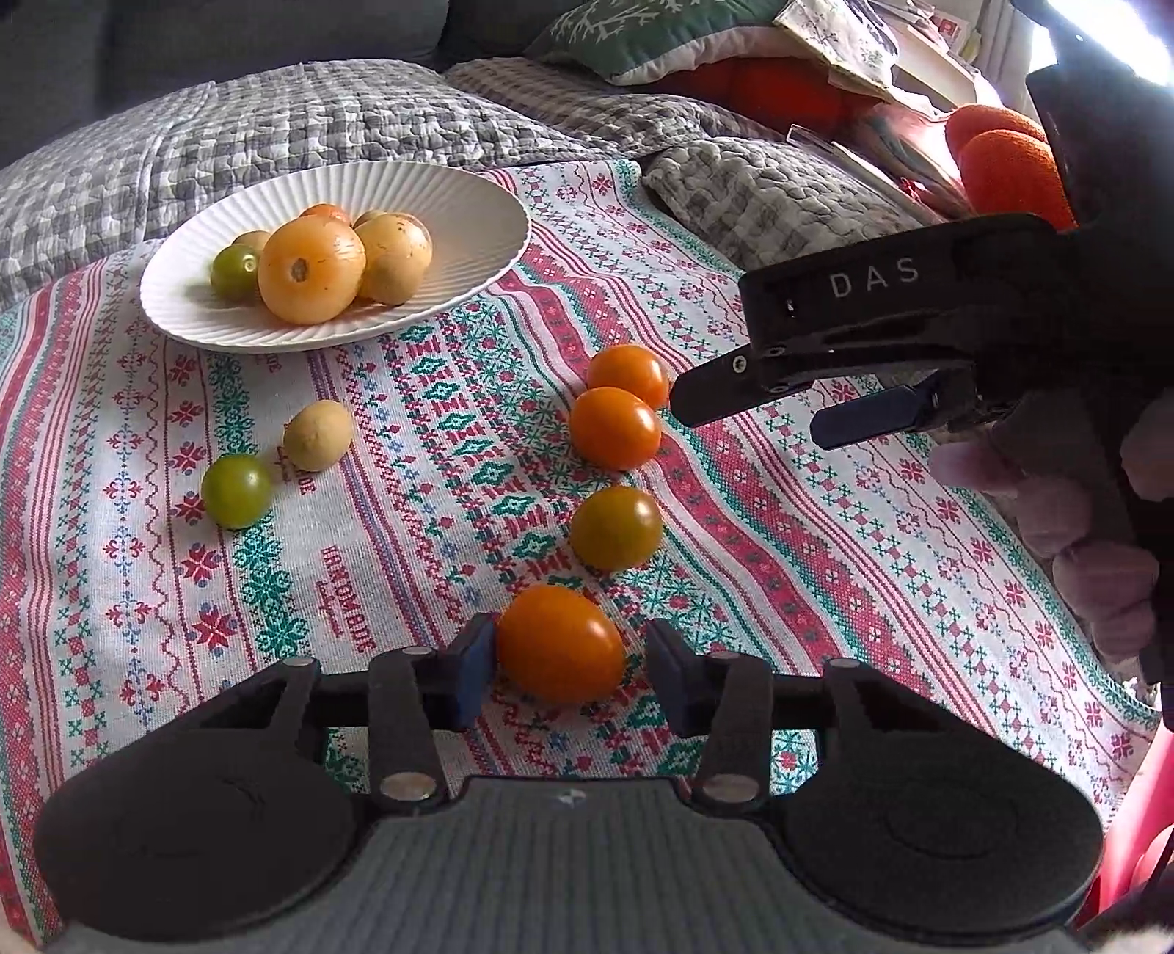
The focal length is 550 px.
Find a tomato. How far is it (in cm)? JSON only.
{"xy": [562, 644], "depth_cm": 13.6}
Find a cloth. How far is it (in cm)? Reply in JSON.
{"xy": [771, 514], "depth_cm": 21.6}
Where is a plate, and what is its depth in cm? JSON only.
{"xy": [470, 213], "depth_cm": 28.2}
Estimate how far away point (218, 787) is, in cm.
5.2
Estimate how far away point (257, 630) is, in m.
0.15
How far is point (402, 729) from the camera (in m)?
0.07
